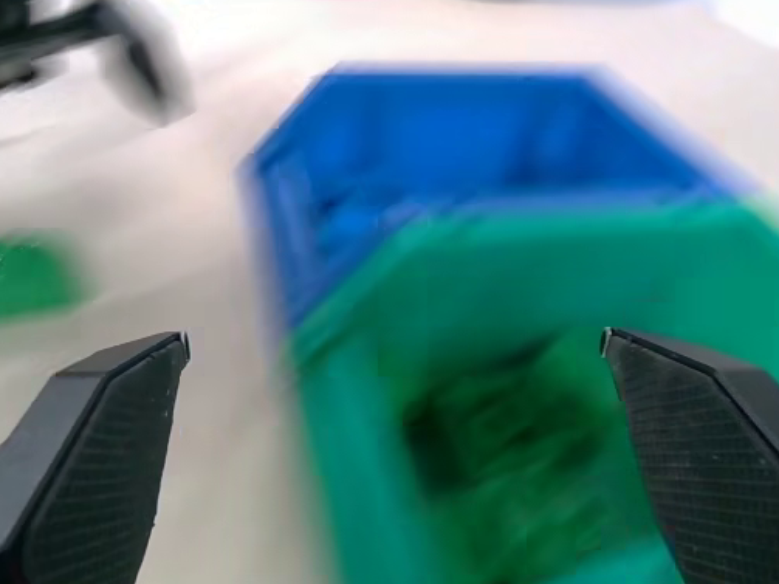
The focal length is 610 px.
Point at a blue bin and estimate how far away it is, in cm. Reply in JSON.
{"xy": [383, 147], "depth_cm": 29.7}
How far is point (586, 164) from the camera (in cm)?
30.9
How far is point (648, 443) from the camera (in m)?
0.089
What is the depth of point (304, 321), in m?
0.204
